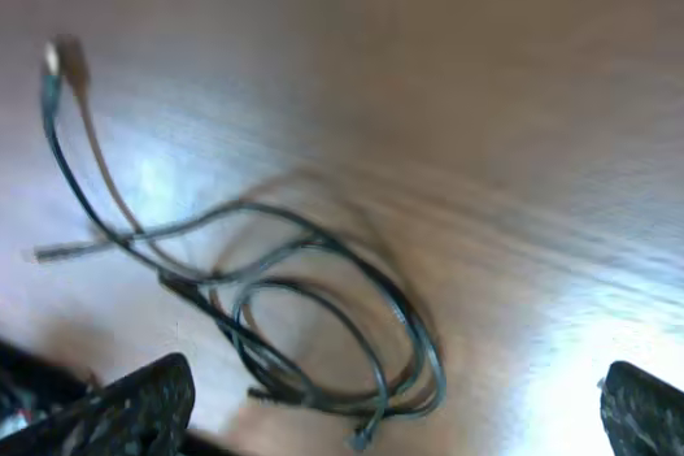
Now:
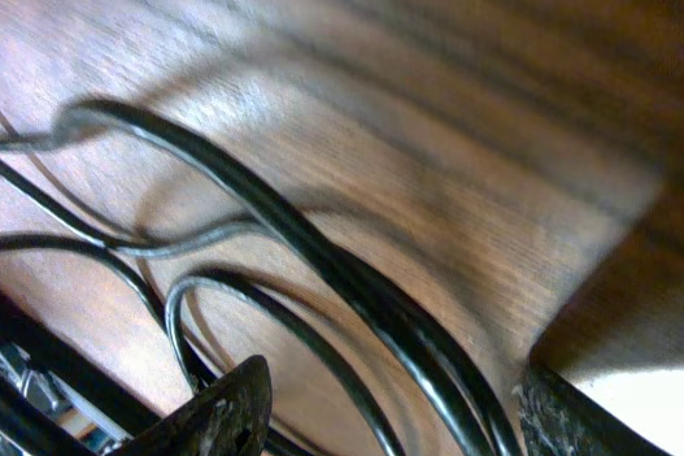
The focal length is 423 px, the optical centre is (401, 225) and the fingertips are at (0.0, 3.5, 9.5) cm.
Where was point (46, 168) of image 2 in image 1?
[159, 249]
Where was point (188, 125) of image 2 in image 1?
[271, 206]
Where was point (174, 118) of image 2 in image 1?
[263, 204]
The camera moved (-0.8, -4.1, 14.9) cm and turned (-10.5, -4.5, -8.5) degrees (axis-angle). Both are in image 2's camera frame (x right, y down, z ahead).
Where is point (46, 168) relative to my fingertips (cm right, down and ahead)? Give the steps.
Match in image 1: (159, 249)
Lens distortion: small
Without the rotation = (159, 249) rotated by (10.5, 4.5, 8.5) degrees = (203, 139)
Parallax in x = 203 − 46 = 157 px
Pixels from centre = 203 − 401 = -198 px
Depth = (focal length × move right − pixels from centre × move ahead) ÷ parallax = (423 × (-0.8) − (-198) × 14.9) ÷ 157 = (-338.4 − (-2950.2)) ÷ 157 = 2611.8 ÷ 157 = 16.6 cm
Right of the camera ≈ -14.1 cm
Down from the camera ≈ -2.3 cm
Offset = (right, down, depth) − fingertips = (-14.1, -2.3, 16.6) − (0.0, 3.5, 9.5) = (-14.1, -5.8, 7.1) cm
If I closed now, would that point be between the fingertips? no
